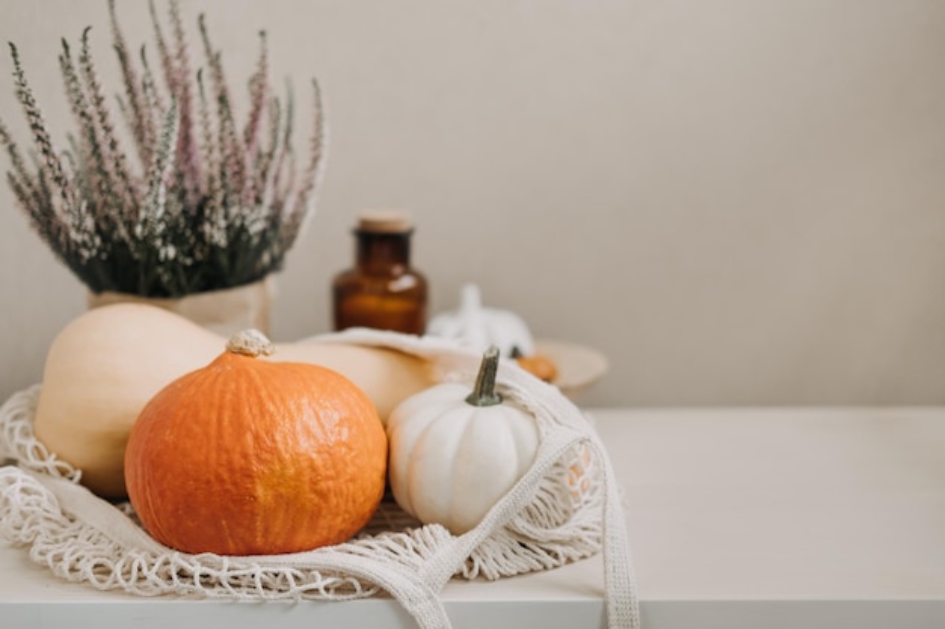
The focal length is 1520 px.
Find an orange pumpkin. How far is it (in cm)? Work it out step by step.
Pixel: (255, 457)
Edges: (126, 466), (385, 445)
Size in the image = √((385 - 126)² + (466 - 445)²) = 260 px
Physical size ≈ 15.2 cm
Depth = focal length · physical size / size in the image = 1520 · 15.2 / 260 = 88.9 cm
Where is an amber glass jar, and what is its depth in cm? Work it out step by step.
Pixel: (382, 278)
Edges: (379, 329), (385, 211)
Size in the image = √((385 - 379)² + (329 - 211)²) = 118 px
Physical size ≈ 9.2 cm
Depth = focal length · physical size / size in the image = 1520 · 9.2 / 118 = 118.5 cm
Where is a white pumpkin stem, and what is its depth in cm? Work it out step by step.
Pixel: (486, 380)
Edges: (482, 405), (492, 346)
Size in the image = √((492 - 482)² + (405 - 346)²) = 60 px
Physical size ≈ 3.7 cm
Depth = focal length · physical size / size in the image = 1520 · 3.7 / 60 = 93.7 cm
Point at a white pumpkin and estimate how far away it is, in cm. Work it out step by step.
Pixel: (458, 450)
Edges: (409, 513), (497, 349)
Size in the image = √((497 - 409)² + (513 - 349)²) = 186 px
Physical size ≈ 11.4 cm
Depth = focal length · physical size / size in the image = 1520 · 11.4 / 186 = 93.2 cm
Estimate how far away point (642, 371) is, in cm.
136.9
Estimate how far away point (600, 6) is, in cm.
127.2
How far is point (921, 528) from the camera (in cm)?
98.7
